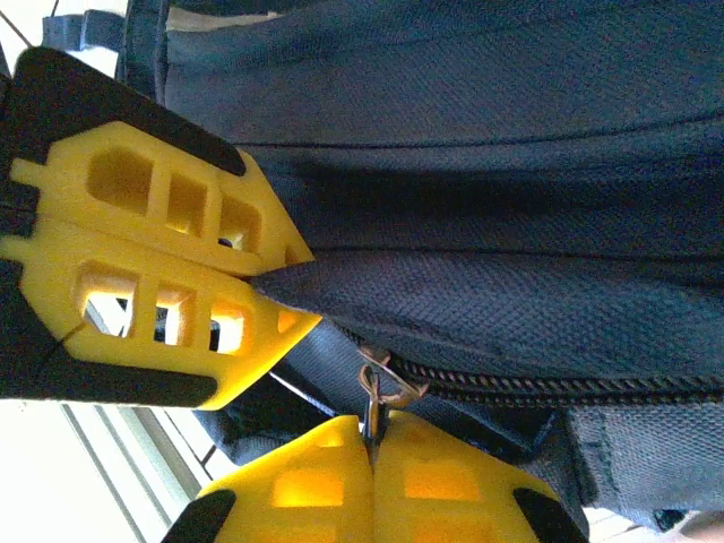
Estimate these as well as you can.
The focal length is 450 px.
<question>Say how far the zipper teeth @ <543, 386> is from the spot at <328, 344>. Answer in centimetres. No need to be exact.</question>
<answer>6 centimeters</answer>
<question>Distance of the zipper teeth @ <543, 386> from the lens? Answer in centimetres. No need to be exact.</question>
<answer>7 centimeters</answer>
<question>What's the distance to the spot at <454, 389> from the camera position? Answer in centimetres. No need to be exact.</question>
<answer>7 centimeters</answer>
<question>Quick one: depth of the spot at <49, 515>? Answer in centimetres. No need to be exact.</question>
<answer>33 centimeters</answer>
